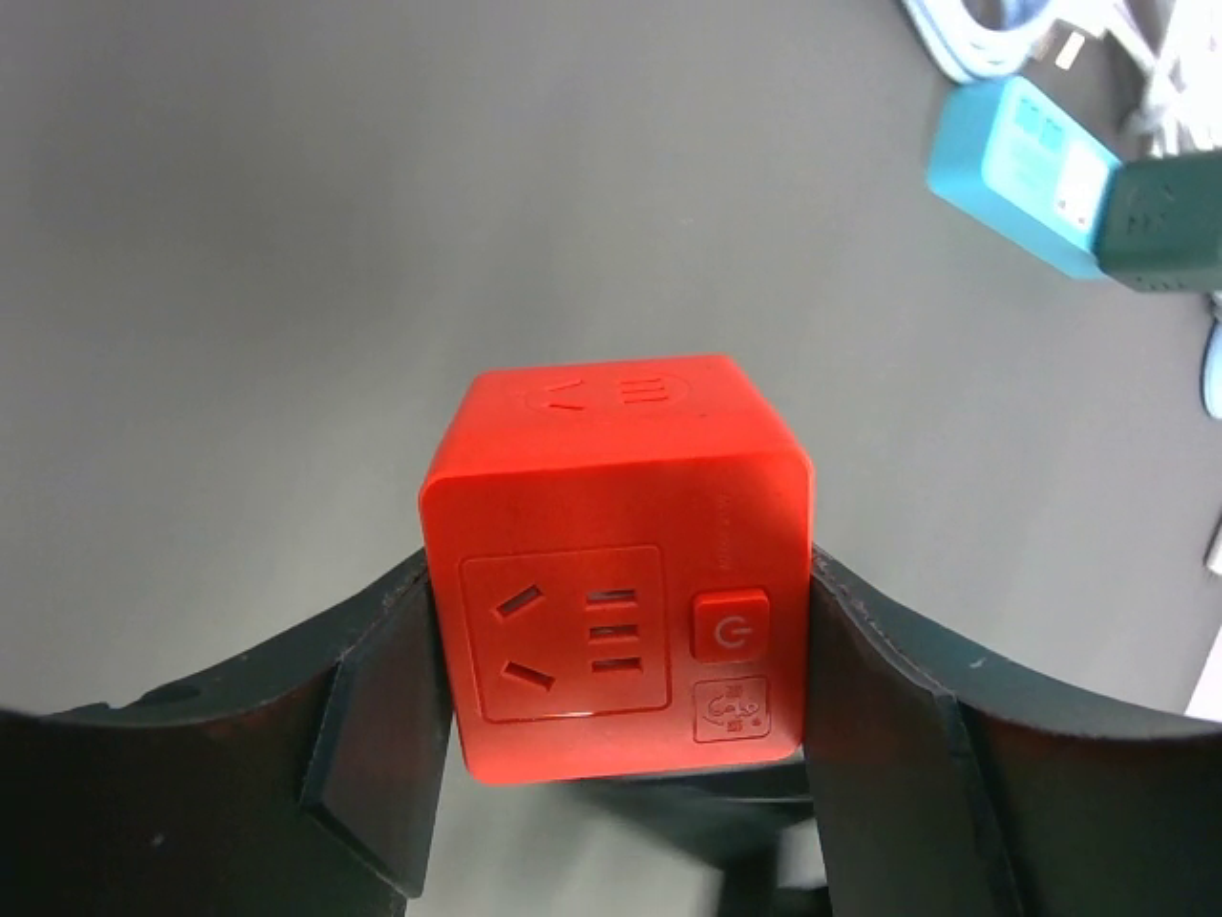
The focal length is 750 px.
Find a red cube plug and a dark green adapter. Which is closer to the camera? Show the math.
Red cube plug: at (617, 516), depth ≈ 10.9 cm
Dark green adapter: at (1159, 230), depth ≈ 35.4 cm
Depths: 10.9 < 35.4
Closer to the camera: red cube plug
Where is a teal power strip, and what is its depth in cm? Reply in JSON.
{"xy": [1016, 163], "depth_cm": 33.5}
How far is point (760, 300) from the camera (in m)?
0.31
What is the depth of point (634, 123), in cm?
26.5
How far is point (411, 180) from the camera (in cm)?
23.0
